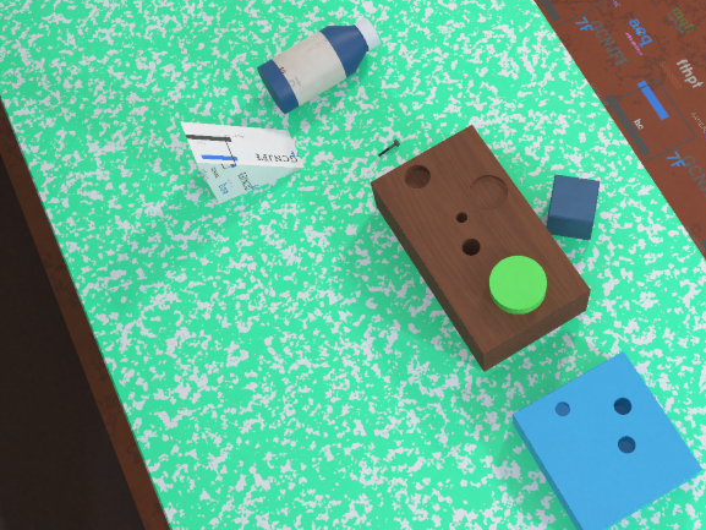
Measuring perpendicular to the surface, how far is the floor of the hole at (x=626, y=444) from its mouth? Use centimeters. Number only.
2
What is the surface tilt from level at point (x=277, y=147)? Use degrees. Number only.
45
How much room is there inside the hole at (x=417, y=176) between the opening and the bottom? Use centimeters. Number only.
1
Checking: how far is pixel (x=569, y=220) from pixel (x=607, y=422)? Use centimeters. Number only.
18
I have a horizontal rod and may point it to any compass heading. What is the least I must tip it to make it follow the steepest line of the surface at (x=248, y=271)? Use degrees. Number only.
0
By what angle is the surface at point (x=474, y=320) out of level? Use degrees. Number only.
0
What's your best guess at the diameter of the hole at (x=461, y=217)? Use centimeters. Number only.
1
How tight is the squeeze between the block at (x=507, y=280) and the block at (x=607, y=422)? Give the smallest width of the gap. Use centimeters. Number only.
5
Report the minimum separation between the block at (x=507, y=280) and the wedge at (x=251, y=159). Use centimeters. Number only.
8
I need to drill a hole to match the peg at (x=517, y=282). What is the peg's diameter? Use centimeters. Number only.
5
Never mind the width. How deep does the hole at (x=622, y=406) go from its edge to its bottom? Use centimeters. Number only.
3
